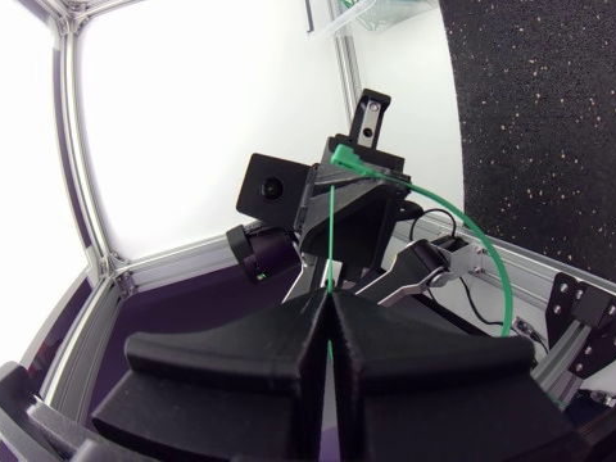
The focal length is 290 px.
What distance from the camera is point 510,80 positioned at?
0.307 metres

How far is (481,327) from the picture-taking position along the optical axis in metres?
0.528

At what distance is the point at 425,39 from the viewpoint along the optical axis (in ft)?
1.451

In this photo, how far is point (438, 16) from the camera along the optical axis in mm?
385

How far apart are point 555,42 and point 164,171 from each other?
0.809 metres

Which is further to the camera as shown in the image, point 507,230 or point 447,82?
point 447,82

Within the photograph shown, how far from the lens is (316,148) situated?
773mm

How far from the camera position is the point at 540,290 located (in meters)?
0.337

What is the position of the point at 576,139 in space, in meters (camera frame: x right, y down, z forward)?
(0.341, -0.114, 0.239)

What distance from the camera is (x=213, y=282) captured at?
98.28 inches

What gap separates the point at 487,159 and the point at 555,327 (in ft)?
0.980

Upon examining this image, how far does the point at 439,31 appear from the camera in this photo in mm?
401

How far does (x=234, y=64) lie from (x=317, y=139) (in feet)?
0.998

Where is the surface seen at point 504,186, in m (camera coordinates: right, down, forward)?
(0.314, -0.068, 0.387)

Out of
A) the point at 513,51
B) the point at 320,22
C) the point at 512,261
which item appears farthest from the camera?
the point at 320,22

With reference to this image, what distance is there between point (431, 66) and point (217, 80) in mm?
500

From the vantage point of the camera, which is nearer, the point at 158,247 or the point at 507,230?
the point at 507,230

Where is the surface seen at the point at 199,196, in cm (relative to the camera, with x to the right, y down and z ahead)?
(-27.6, -8.3, 70.1)

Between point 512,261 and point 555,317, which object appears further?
point 512,261

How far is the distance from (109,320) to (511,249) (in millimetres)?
808

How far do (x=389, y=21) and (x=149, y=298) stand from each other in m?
2.708

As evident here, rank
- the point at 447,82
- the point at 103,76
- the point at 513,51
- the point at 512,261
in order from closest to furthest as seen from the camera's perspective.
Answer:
the point at 513,51, the point at 512,261, the point at 447,82, the point at 103,76

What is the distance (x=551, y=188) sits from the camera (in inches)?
11.92
